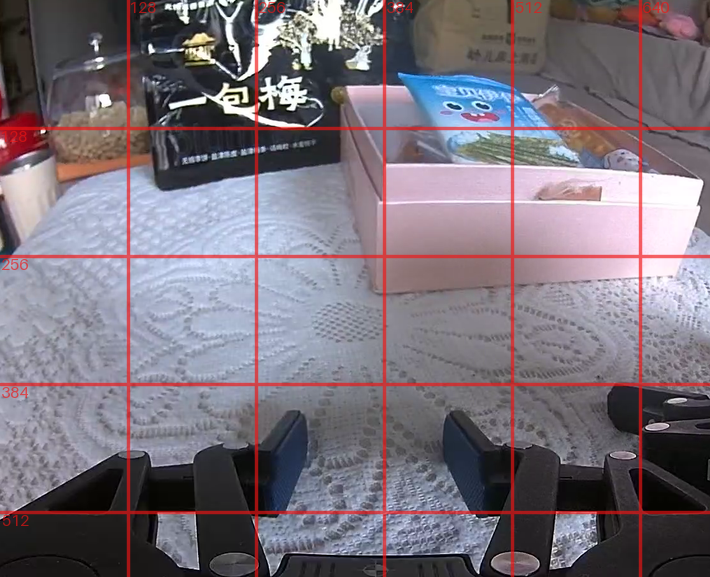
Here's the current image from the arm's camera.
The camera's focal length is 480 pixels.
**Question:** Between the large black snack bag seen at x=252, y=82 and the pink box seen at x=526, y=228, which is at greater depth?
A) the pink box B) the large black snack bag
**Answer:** B

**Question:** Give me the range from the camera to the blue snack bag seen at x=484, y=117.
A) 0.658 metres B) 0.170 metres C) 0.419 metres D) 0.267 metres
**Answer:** D

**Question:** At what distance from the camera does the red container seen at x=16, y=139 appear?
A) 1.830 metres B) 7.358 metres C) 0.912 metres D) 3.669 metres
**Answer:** C

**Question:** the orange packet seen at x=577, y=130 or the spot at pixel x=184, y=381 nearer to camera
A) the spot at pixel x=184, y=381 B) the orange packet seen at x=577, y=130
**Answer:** A

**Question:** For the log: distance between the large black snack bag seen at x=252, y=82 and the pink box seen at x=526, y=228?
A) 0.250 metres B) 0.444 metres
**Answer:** A

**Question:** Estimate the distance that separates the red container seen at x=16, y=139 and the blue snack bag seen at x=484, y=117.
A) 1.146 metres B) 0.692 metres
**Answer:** A

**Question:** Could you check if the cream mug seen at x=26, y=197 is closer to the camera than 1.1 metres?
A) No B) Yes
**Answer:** B

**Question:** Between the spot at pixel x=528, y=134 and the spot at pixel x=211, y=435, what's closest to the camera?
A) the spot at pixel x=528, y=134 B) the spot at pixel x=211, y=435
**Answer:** B

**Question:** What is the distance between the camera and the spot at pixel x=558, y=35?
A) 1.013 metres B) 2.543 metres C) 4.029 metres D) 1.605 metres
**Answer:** D

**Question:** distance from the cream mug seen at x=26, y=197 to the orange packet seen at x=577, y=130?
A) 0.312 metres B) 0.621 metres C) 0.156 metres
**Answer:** B

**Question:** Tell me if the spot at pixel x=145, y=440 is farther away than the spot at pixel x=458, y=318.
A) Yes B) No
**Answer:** B

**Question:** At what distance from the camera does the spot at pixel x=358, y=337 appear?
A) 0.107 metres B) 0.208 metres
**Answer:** B

